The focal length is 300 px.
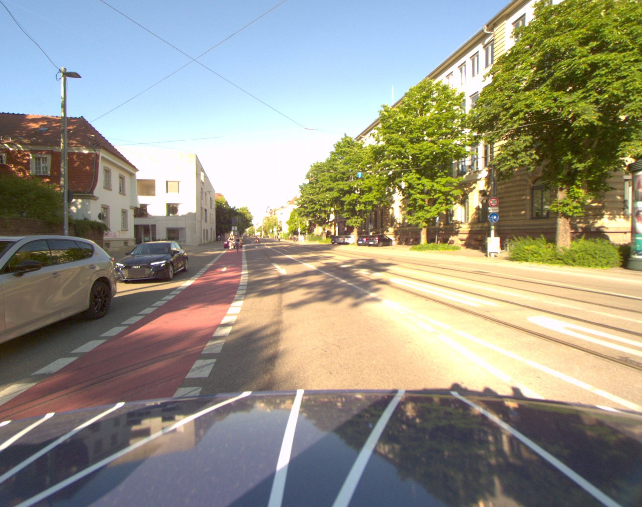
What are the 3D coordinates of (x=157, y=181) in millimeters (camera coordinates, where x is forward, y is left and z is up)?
(41296, 23716, 10430)

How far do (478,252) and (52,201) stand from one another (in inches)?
1108

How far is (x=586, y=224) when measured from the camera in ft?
64.5

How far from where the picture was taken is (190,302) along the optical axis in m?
7.58

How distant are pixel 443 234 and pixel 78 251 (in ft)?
108

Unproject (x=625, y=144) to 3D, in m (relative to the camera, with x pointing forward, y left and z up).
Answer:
(14.42, -13.75, 4.98)

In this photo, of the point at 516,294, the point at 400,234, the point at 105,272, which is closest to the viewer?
the point at 105,272

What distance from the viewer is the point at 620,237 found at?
1882cm

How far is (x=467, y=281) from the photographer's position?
10.6m

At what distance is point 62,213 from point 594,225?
99.4ft

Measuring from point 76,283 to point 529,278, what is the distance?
13694mm

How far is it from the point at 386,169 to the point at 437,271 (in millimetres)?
13867

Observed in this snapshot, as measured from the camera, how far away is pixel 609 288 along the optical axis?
9.87 metres

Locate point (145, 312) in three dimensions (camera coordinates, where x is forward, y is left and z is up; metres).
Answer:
(6.69, 4.07, -1.36)

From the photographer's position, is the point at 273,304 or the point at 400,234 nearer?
the point at 273,304

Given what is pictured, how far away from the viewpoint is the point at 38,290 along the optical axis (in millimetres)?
4206

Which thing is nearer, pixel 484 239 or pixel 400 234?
pixel 484 239

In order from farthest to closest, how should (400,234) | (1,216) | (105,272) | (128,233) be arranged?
(400,234)
(128,233)
(1,216)
(105,272)

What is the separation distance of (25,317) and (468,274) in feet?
43.2

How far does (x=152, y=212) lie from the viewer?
41711 mm

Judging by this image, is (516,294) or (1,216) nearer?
(516,294)

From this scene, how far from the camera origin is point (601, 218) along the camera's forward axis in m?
18.9

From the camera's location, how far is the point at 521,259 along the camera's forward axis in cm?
1664
